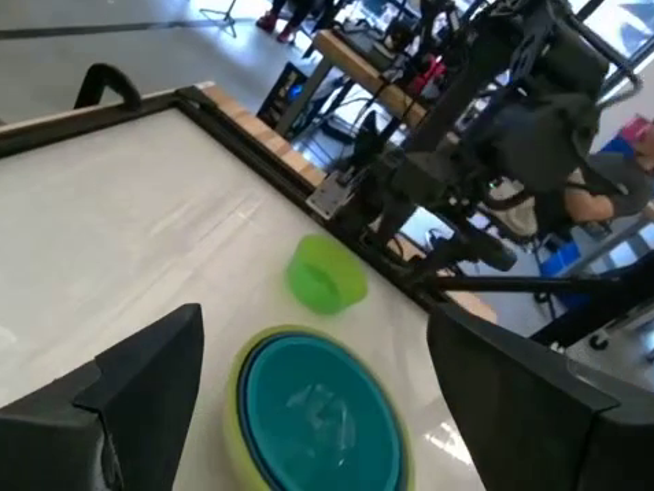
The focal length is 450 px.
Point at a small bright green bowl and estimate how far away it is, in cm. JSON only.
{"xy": [328, 283], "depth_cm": 61.9}
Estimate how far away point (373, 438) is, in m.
0.39
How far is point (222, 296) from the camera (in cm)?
51.3
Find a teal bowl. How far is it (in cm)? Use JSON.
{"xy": [321, 420], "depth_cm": 40.3}
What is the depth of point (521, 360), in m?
0.07
